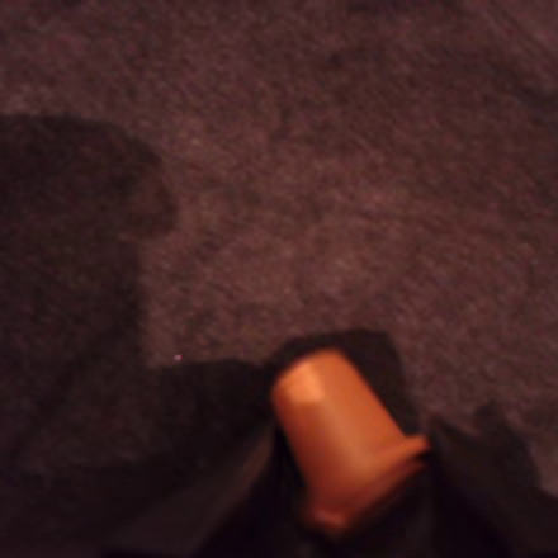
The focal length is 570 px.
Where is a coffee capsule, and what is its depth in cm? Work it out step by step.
Pixel: (335, 438)
Edge pixels: (273, 386), (389, 505)
Size in pixels = √((389 − 273)² + (505 − 386)²) = 166 px
Actual size ≈ 3.5 cm
Depth = focal length × actual size / size in pixels = 570 × 3.5 / 166 = 12.0 cm
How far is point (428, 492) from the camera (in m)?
0.134
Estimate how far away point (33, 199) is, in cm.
13.5
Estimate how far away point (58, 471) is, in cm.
11.6
